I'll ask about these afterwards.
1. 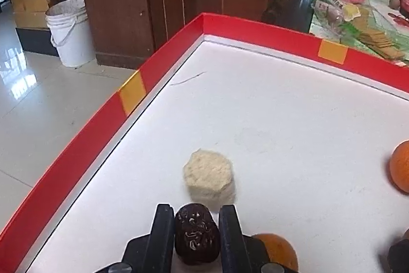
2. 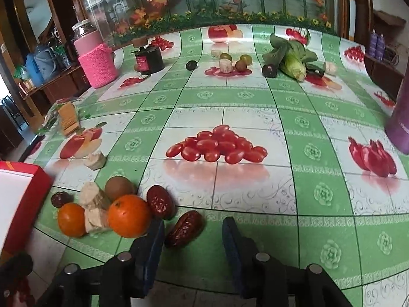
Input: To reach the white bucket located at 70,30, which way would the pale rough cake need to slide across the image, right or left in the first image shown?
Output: Left.
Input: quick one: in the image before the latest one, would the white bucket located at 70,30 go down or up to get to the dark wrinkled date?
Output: Down.
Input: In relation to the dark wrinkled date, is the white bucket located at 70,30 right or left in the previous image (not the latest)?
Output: Left.
